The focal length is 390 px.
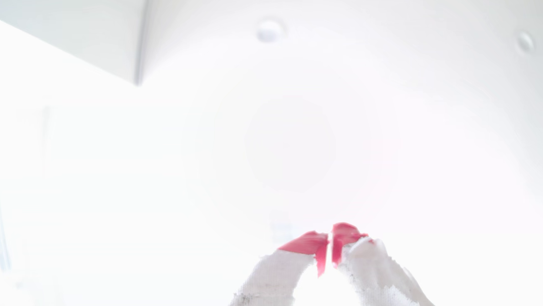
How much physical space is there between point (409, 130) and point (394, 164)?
0.132 feet

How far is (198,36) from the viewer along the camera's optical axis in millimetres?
408

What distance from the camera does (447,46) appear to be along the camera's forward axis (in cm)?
37.9

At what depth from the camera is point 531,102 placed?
1.204 feet

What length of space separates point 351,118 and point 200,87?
166 mm

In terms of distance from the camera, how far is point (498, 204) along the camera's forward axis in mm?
376

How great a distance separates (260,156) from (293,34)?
5.36 inches

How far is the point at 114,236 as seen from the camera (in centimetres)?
42.1

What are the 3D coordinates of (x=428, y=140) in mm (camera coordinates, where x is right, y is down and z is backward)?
(167, -14, -386)

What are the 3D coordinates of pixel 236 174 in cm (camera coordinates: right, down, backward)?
(-3.7, 2.3, -40.9)

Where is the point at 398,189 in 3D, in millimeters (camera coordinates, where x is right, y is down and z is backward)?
(134, 39, -390)

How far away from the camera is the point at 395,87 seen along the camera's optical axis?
1.275ft

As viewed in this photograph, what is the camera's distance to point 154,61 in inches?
16.25

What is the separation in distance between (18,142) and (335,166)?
1.436 ft

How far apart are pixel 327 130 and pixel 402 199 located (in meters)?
0.108

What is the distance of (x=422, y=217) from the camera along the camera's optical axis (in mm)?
387

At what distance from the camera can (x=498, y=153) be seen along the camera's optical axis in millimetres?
375
